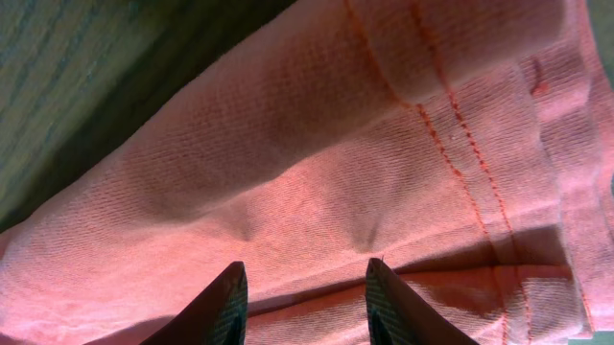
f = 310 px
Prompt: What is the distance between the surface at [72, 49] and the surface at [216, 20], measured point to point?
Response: around 35mm

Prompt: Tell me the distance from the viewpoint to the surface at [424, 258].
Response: around 105mm

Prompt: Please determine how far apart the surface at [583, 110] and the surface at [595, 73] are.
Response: around 9mm

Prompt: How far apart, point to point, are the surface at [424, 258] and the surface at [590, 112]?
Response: around 61mm

